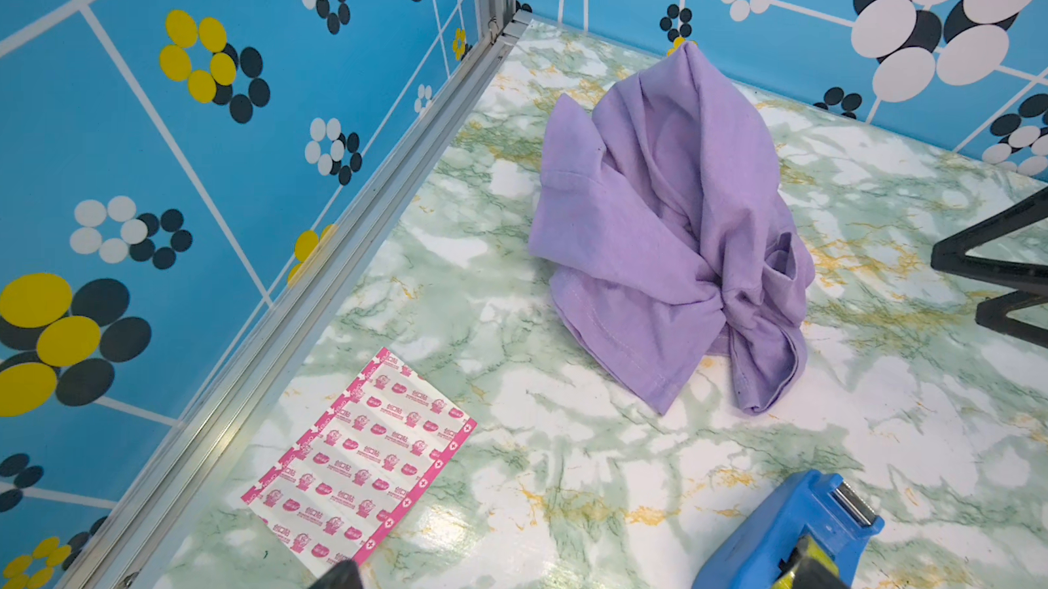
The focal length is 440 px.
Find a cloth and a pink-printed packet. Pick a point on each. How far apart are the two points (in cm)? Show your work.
Cloth: pixel (662, 220), depth ≈ 32.3 cm
Pink-printed packet: pixel (361, 465), depth ≈ 28.5 cm
Offset in the image plane ≈ 25.8 cm
Depth offset = 32.3 − 28.5 = 3.8 cm
Distance = √(offset in the image plane² + depth offset²) = √(25.8² + 3.8²) = 26.1 cm
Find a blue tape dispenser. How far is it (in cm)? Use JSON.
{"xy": [811, 519], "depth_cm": 26.8}
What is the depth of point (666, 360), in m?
0.32
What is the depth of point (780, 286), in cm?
30.9
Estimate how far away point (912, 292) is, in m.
0.40
